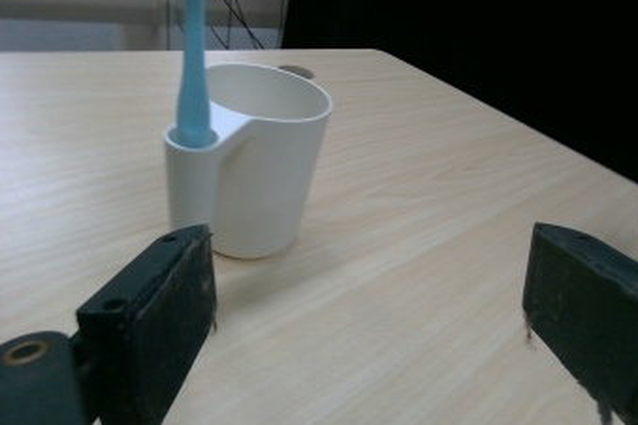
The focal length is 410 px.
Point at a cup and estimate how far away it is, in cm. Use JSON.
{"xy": [260, 160], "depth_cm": 20.4}
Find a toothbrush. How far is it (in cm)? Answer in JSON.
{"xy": [192, 76], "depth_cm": 14.1}
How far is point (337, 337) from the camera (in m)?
0.223
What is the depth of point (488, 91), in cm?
109.0
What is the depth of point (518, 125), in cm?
57.8
